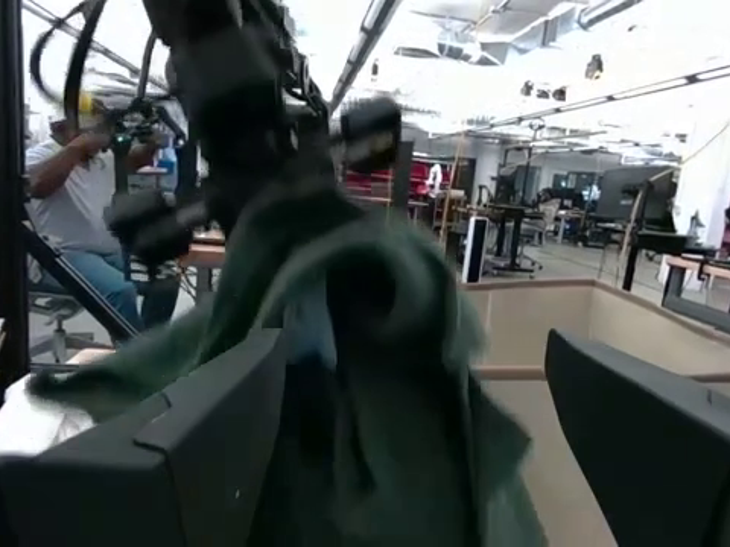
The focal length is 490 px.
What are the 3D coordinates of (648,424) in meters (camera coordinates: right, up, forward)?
(0.042, -0.022, 0.072)

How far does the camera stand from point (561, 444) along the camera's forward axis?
0.37 meters

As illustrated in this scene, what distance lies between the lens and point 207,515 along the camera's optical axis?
0.228ft

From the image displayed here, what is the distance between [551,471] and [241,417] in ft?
1.17

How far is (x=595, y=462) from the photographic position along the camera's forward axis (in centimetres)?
8.7

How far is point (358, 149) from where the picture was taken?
0.31 m

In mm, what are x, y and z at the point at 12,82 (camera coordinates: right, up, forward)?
(-437, 237, 612)

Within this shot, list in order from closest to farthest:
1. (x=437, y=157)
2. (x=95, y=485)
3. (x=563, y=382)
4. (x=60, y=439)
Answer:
(x=95, y=485), (x=563, y=382), (x=60, y=439), (x=437, y=157)

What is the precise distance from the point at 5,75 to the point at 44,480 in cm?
75.1

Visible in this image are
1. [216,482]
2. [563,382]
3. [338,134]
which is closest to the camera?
[216,482]

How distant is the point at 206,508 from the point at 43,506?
0.03 meters

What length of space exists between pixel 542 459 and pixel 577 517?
61 mm

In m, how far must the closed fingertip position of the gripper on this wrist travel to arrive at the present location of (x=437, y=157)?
5.47

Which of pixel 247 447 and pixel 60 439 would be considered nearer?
pixel 247 447

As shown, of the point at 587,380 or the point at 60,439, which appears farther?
the point at 60,439

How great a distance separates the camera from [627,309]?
57.4cm

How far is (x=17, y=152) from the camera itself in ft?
2.06

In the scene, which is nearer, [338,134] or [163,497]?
[163,497]

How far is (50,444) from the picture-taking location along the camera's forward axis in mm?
377

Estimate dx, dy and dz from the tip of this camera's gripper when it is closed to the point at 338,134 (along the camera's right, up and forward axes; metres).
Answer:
(-0.028, 0.103, 0.190)

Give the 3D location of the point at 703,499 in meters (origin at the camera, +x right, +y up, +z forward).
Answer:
(0.044, -0.029, 0.062)

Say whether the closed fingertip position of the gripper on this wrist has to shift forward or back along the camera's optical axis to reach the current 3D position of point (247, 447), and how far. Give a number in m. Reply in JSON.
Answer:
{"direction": "back", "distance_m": 0.025}

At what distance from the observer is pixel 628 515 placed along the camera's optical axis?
78mm

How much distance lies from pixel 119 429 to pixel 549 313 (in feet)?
2.09

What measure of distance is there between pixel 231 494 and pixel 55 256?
716 millimetres

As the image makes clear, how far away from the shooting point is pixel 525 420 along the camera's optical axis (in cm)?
36.2

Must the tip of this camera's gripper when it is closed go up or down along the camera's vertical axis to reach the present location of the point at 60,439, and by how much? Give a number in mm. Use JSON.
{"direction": "down", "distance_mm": 112}
